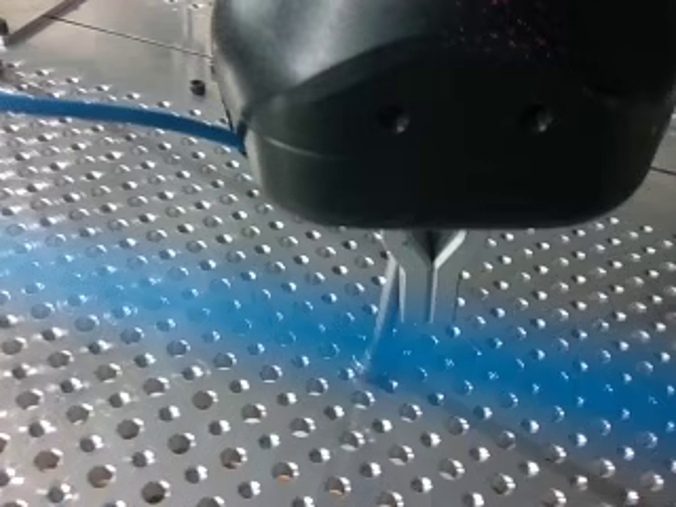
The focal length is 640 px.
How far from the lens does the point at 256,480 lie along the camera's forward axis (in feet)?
0.761

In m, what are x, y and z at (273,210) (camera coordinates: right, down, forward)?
(-0.034, -0.023, 0.344)

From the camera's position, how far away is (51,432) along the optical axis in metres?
0.241

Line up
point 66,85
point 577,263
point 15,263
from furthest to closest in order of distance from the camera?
point 66,85 → point 577,263 → point 15,263

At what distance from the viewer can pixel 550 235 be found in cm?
35.4

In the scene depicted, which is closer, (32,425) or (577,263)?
(32,425)

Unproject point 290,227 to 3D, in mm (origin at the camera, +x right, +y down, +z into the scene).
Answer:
(-24, -14, 335)

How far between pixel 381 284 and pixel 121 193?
0.469ft

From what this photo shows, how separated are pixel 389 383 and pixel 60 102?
255 millimetres

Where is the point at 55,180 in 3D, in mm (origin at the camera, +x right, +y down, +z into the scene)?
(-145, -37, 343)

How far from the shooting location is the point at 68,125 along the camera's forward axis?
0.379 m

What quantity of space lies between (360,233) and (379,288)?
0.130ft

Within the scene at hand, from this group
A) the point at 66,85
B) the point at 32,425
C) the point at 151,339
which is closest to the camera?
the point at 32,425

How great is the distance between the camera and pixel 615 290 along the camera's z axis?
330 millimetres

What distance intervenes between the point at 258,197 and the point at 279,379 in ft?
0.391

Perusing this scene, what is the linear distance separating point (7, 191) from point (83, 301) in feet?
0.287

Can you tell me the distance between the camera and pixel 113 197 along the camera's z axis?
1.107 ft

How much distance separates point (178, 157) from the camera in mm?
369

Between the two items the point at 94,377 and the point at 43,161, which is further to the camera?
the point at 43,161

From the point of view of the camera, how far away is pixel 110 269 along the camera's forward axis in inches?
11.94

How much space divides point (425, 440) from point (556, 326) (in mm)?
97

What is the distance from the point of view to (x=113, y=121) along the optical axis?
0.381 metres

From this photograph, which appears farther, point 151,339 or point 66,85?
point 66,85
